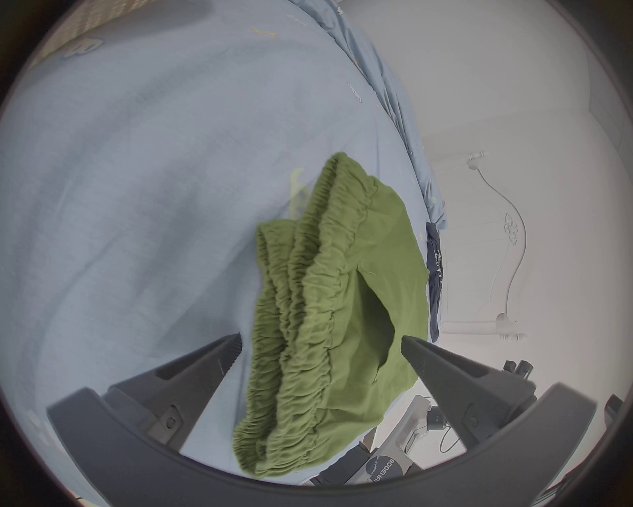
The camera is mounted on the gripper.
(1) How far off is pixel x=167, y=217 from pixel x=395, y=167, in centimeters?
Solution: approx. 46.8 cm
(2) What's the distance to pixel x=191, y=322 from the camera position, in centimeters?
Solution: approx. 7.0 cm
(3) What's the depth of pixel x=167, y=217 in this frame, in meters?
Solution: approx. 0.066 m
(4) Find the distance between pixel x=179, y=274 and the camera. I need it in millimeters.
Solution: approx. 69 mm
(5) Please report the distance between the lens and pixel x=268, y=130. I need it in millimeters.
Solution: approx. 114 mm
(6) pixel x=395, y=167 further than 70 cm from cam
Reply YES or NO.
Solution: NO
